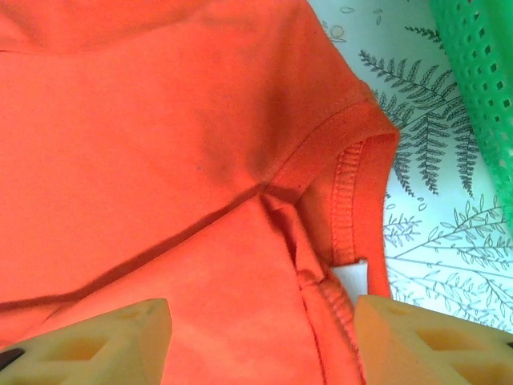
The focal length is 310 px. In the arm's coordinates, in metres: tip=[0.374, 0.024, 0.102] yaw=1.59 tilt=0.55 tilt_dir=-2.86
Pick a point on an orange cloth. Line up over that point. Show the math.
Orange cloth: at (196, 151)
Spot straight below the gripper: (284, 270)
Error right in the image ≈ -0.054 m
Error up in the image ≈ 0.071 m
Image right, in the arm's axes = (cos(yaw), sin(yaw)) = (cos(1.59), sin(1.59)) = (-0.019, 1.000)
Image up, in the arm's axes = (-sin(yaw), cos(yaw)) = (-1.000, -0.019)
Move = error right · image right + error up · image up = -0.054 · (-0.019, 1.000) + 0.071 · (-1.000, -0.019) = (-0.070, -0.055) m
Target = tip + move = (0.374, 0.024) + (-0.070, -0.055) = (0.304, -0.031) m
Length of the move = √((-0.070)² + (-0.055)²) = 0.089 m
Already lined up (within 0.02 m)? 0.089 ≥ 0.02, so no
